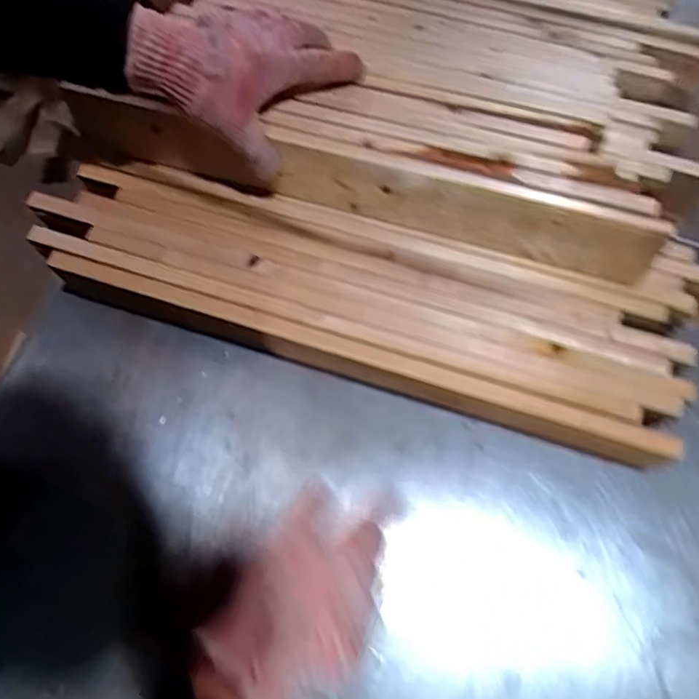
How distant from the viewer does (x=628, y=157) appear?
0.516 metres

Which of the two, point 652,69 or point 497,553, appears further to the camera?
point 652,69

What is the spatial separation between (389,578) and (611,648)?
6.58 inches

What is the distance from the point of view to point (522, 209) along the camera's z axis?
43.6cm

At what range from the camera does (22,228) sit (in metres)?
1.672

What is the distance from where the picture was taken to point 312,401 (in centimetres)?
49.6

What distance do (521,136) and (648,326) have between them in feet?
0.589

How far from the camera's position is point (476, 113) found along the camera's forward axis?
453mm

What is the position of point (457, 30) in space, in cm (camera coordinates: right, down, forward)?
(11.1, -32.6, 58.5)

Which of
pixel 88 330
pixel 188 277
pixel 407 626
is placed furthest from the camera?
pixel 88 330

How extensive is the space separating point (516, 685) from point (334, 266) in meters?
0.346

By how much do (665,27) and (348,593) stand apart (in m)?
0.629

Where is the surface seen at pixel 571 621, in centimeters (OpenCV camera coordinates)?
(16.6, 20.3, 42.0)

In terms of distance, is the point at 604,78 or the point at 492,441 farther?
the point at 604,78

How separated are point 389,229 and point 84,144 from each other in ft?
3.897

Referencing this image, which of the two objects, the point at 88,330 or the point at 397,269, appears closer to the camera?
the point at 397,269

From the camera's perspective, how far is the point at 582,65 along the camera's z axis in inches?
21.56

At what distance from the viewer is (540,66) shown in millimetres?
566

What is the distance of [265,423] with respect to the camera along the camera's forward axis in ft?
1.579

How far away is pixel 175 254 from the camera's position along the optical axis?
1.580 ft

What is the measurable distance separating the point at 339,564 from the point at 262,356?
21.6 cm

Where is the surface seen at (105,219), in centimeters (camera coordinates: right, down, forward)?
(-21.2, -11.3, 49.4)

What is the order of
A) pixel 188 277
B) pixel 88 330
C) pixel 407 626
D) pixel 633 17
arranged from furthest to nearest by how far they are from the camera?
pixel 633 17, pixel 88 330, pixel 188 277, pixel 407 626
